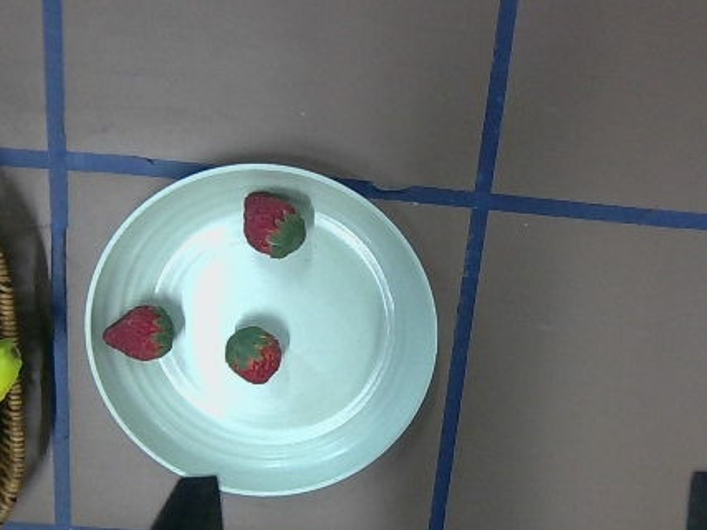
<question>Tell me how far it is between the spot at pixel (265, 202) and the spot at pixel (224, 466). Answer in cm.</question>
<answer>approximately 16.3 centimetres</answer>
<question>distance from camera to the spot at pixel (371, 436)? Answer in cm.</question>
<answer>approximately 46.0 centimetres</answer>
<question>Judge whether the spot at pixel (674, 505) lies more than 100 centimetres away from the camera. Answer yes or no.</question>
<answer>no</answer>
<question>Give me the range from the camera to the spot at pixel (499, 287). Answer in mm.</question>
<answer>approximately 460 millimetres</answer>
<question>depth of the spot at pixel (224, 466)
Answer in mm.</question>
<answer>approximately 466 millimetres</answer>
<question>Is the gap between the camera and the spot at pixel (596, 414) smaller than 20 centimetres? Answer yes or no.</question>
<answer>no</answer>
